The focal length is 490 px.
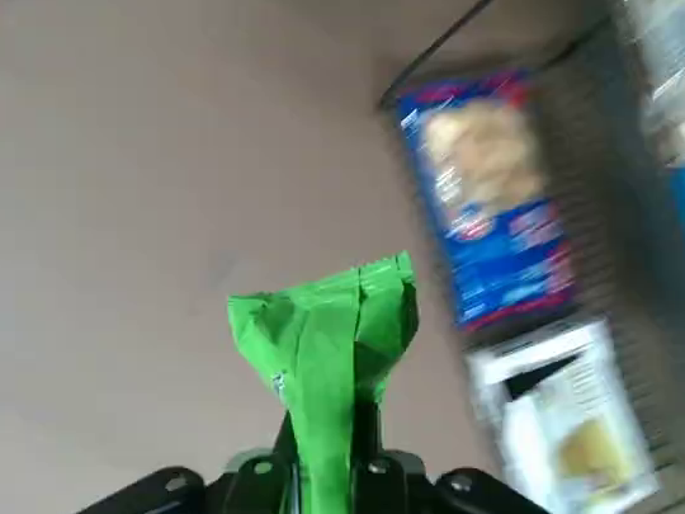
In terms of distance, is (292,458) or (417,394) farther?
(417,394)

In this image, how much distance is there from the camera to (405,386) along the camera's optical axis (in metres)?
0.432

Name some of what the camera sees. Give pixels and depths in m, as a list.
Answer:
- big packets (494,193): 0.406 m

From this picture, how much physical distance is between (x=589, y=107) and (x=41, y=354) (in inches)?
21.01

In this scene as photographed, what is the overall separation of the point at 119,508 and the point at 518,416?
0.349m

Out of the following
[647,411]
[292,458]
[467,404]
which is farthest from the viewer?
[647,411]

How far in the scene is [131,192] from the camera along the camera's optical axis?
0.407 meters

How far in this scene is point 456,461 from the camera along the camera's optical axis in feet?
1.438

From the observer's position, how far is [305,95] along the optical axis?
429 millimetres

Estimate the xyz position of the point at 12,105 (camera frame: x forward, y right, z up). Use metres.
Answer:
(0.396, -0.262, 0.120)

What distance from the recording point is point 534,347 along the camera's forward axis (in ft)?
1.313

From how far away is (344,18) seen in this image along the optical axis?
0.437 metres

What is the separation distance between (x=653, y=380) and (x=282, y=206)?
40.0cm

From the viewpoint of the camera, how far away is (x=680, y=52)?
0.249 meters

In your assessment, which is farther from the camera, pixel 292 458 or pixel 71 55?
pixel 71 55

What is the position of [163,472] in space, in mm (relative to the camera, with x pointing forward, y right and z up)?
(106, -38, -46)

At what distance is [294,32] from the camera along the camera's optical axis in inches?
16.94

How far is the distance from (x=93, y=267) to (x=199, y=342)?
104 mm
